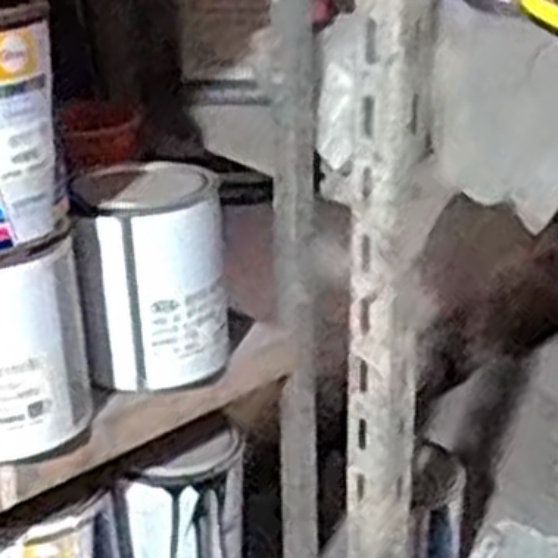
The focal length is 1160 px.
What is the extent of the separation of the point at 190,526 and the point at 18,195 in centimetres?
31.9

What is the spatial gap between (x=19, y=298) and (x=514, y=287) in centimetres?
121.0

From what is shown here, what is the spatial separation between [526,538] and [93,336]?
1.156 feet

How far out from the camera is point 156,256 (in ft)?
2.443

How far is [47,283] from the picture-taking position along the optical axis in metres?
0.684

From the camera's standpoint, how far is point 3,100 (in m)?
0.626

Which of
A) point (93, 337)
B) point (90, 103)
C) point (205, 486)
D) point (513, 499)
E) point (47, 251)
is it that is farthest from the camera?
point (513, 499)

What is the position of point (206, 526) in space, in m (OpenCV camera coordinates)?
(-0.054, 0.184, 0.860)

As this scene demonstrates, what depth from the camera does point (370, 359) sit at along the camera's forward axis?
33.87 inches

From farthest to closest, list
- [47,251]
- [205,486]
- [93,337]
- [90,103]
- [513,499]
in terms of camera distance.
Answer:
[513,499]
[90,103]
[205,486]
[93,337]
[47,251]

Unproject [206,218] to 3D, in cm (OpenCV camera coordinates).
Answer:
(-4.7, -3.9, 74.8)

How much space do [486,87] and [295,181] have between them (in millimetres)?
144

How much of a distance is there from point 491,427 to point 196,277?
75.3 cm

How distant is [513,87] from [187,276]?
0.808 ft

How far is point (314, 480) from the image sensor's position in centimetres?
91.8

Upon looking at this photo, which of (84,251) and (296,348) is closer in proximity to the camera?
(84,251)

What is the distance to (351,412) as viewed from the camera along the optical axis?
0.886 metres

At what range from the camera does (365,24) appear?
738 mm

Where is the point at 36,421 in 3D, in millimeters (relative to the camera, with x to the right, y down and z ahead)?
(-148, 87, 701)

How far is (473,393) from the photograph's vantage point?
57.05 inches

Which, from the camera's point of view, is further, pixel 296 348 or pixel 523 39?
pixel 296 348

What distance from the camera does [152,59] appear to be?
3.314ft

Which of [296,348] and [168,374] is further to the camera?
[296,348]
